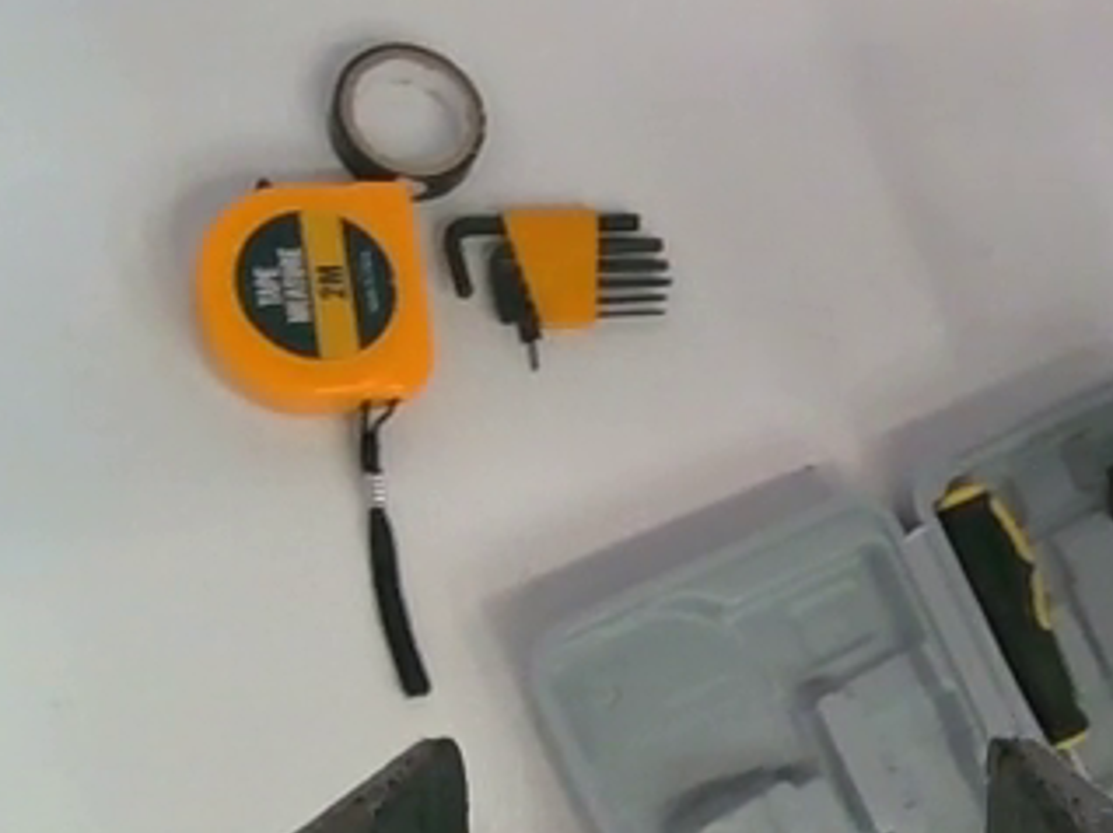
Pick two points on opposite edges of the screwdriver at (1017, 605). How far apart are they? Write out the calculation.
Physical size ≈ 8.6 cm
Edges: (962, 482), (1079, 741)
Size in pixels = √((1079 − 962)² + (741 − 482)²) = 284 px
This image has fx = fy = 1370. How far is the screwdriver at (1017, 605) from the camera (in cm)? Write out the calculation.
Depth = focal length × physical size / size in pixels = 1370 × 8.6 / 284 = 41.5 cm
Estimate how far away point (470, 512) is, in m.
0.38
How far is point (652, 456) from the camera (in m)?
0.40
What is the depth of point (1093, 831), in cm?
11.3
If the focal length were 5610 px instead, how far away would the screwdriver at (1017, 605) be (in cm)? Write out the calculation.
Depth = focal length × physical size / size in pixels = 5610 × 8.6 / 284 = 169.9 cm
